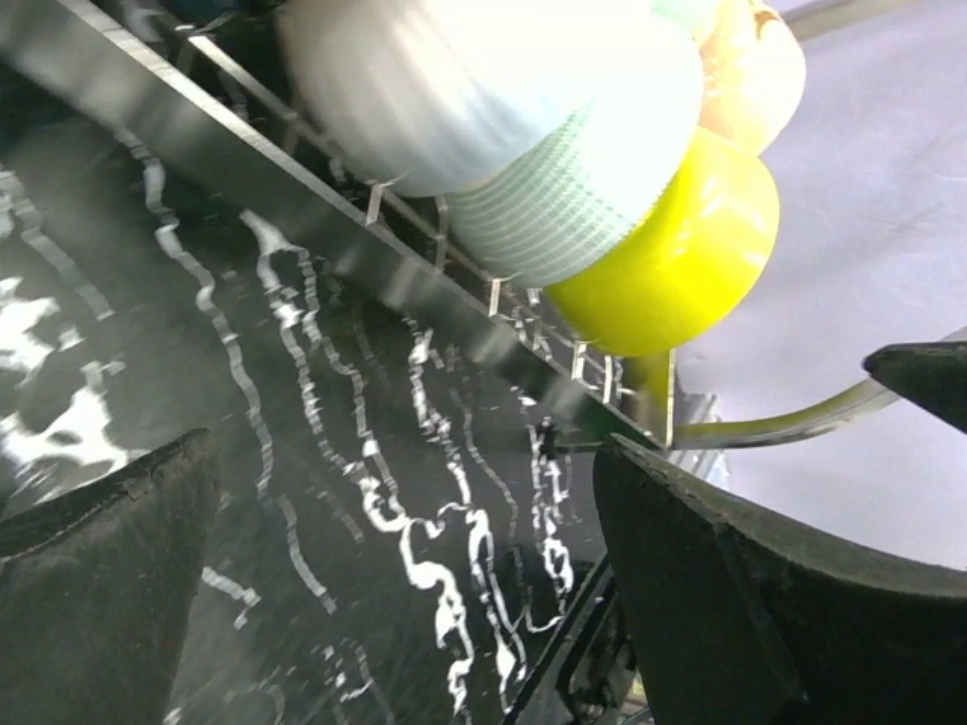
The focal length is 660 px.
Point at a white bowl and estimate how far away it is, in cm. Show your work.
Pixel: (549, 215)
Opposite edges: (484, 264), (699, 65)
Size in the image = √((699 − 484)² + (264 − 65)²) = 293 px
Physical size ≈ 8.7 cm
Depth = focal length × physical size / size in the image = 660 × 8.7 / 293 = 19.6 cm
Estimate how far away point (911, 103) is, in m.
0.49
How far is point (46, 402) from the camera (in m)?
0.18
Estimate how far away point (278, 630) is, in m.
0.24
